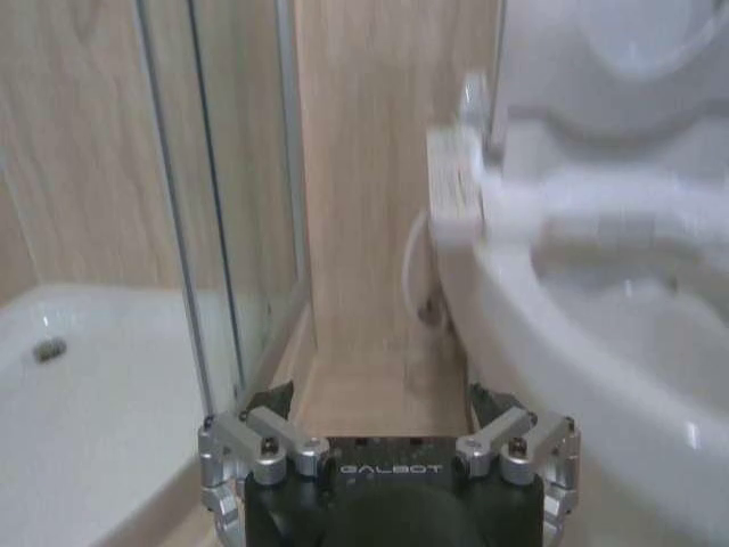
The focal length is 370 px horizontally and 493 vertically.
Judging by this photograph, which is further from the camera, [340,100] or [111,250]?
[111,250]

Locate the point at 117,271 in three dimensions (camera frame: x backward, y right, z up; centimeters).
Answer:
(-108.1, -74.3, 1.2)

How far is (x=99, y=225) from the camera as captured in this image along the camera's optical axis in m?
1.048

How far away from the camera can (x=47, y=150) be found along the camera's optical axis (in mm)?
999

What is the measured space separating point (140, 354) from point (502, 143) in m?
0.958

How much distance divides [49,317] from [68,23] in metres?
0.619

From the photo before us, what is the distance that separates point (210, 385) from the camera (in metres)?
0.581

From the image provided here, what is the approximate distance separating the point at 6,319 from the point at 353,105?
1.084 meters

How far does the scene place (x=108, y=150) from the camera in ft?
3.246

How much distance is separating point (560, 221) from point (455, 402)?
1.928 feet

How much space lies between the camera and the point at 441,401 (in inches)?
39.27

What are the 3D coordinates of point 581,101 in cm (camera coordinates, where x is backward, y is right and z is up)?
(-51.6, 29.8, 18.5)

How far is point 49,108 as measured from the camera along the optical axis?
0.959 metres

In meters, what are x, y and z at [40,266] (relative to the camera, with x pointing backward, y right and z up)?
(-1.090, -0.981, 0.025)

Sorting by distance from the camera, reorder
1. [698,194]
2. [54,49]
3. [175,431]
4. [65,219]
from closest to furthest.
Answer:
[698,194] < [175,431] < [54,49] < [65,219]

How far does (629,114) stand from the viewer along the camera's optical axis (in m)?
0.502

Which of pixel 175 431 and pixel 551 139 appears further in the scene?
pixel 175 431

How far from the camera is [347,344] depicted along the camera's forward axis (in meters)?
1.029

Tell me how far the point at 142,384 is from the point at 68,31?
675 millimetres

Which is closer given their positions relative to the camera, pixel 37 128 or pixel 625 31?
pixel 625 31

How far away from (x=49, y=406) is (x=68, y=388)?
0.052 metres

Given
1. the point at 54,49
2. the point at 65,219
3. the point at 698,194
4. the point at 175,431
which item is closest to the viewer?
the point at 698,194

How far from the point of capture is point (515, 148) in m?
0.558
